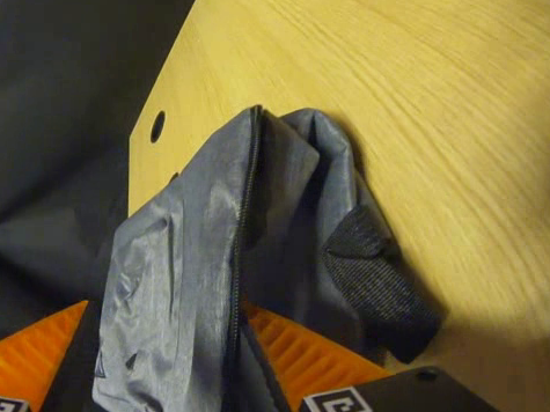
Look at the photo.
> Measure how far the spot at pixel (161, 80) and the spot at pixel (251, 98) are from each other. In cm, please. Just the number.
34.6
> dist the spot at pixel (345, 129) to the spot at pixel (95, 146)? In cm, please. Just the number.
61.4
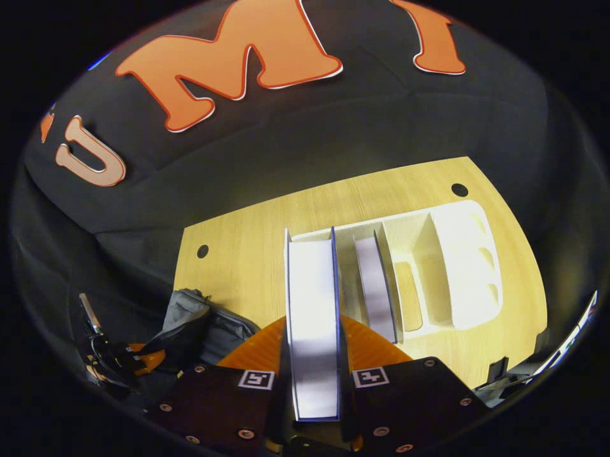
> Measure how far the spot at pixel (221, 308) and the spot at pixel (421, 115) are from each other. In cm, please. Just the number.
77.3
> dist the spot at pixel (401, 102) to the spot at pixel (416, 145)? In cm, please. Just the number.
18.3
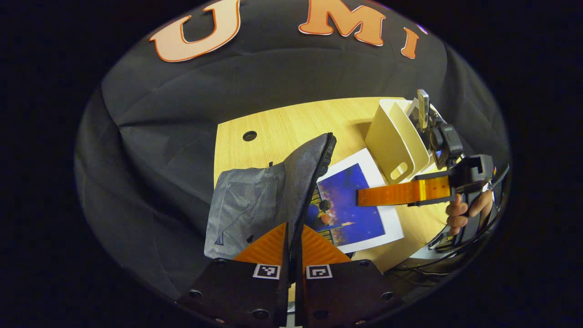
> Measure how far the spot at pixel (205, 167) and the spot at pixel (189, 238) are from each other. In cm, please. Just the number.
35.0
> dist the spot at pixel (328, 253) to the spot at pixel (321, 99)? In cm, please. Just the number.
67.8
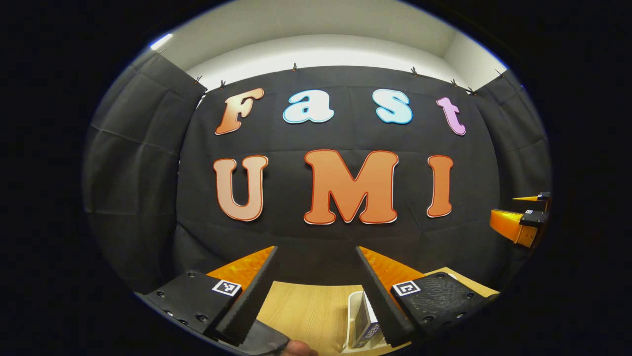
> Measure how far the spot at pixel (241, 132) and the spot at pixel (213, 102) are from each other. In cm, please. Just the number.
44.5
> dist the spot at pixel (402, 81) to the spot at pixel (187, 200)? In cm, please. Just the number.
143.0
